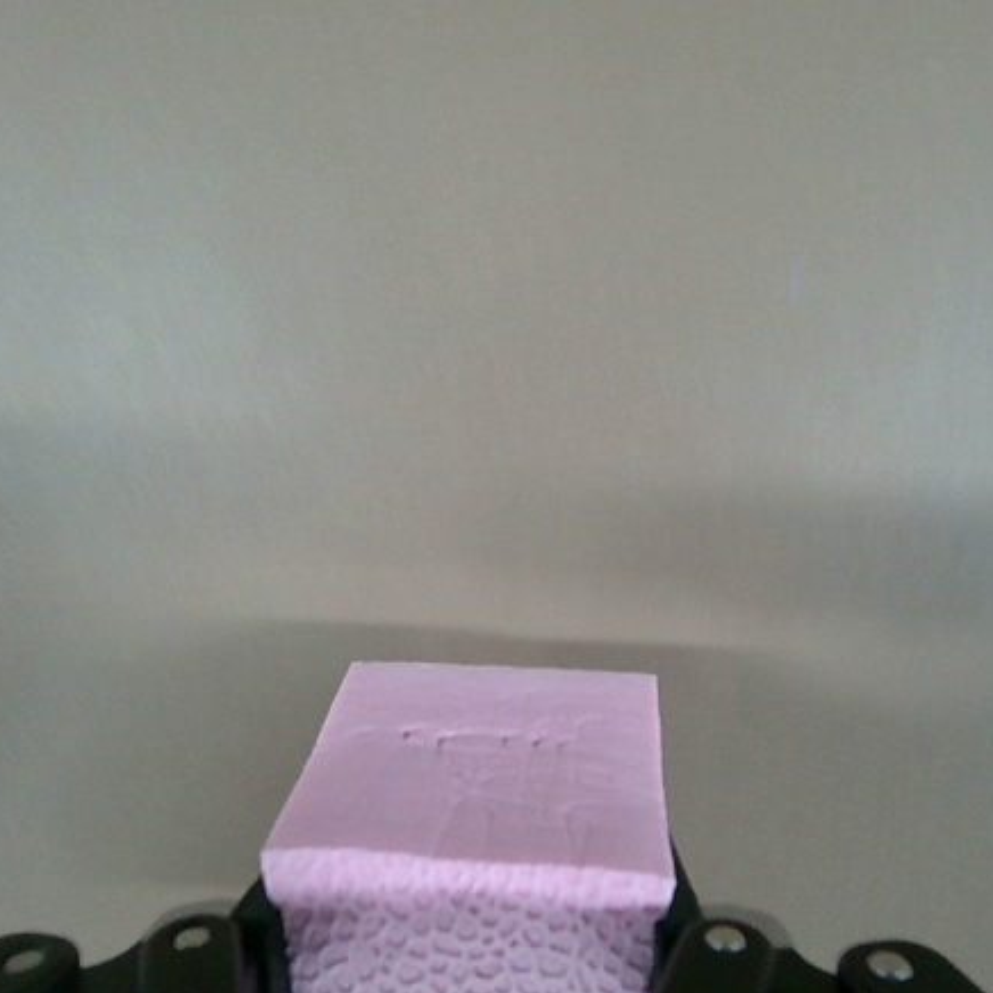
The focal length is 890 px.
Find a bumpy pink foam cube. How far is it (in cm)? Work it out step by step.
Pixel: (468, 855)
Endpoints: (265, 877), (673, 877)
Apparent size = 673 - 265 = 408 px
True size ≈ 5.4 cm
Distance = focal length × true size / apparent size = 890 × 5.4 / 408 = 11.8 cm
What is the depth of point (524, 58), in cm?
22.2
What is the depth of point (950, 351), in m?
0.231
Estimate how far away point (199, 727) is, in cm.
24.2
